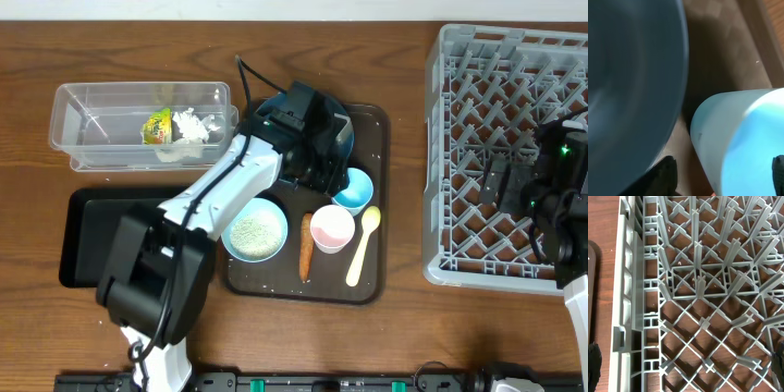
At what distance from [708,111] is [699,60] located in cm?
5.3

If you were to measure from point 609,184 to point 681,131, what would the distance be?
0.064 metres

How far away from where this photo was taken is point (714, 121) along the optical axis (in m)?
0.107

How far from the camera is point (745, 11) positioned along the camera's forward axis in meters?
0.166

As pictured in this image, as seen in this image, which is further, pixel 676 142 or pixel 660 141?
pixel 676 142

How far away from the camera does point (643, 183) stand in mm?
70

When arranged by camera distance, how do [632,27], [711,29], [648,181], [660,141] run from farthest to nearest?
[711,29] → [632,27] → [660,141] → [648,181]

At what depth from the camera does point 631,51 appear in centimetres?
14.4

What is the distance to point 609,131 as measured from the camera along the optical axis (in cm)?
14.5

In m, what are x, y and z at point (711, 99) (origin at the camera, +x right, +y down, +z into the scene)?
(0.019, 0.001, 0.151)

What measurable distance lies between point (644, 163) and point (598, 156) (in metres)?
0.041

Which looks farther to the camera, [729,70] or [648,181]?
[729,70]

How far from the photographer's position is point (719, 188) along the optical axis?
8.4 centimetres

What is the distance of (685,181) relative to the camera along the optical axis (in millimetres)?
171

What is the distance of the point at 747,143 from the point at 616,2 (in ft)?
0.451

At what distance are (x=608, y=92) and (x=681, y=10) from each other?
7.9 cm

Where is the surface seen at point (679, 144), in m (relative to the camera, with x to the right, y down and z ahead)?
(-0.004, 0.037, 0.167)

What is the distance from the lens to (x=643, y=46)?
136mm

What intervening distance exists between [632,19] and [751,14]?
0.318 ft

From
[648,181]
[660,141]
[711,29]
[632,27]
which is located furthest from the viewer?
[711,29]

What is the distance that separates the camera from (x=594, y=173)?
0.130 meters

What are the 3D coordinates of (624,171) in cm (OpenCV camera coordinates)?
(-3.2, 3.9, 11.8)
